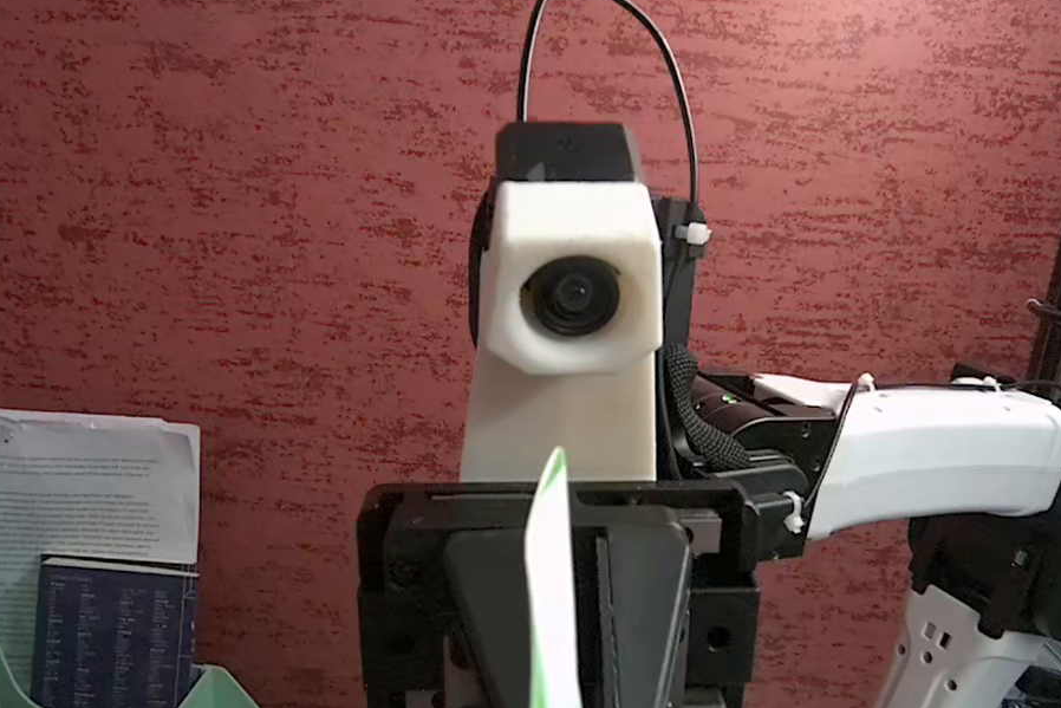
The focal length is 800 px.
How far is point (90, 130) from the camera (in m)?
0.674
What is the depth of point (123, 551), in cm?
71.0
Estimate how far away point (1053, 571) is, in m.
0.417
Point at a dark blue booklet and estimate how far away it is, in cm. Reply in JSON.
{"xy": [111, 606], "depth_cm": 68.7}
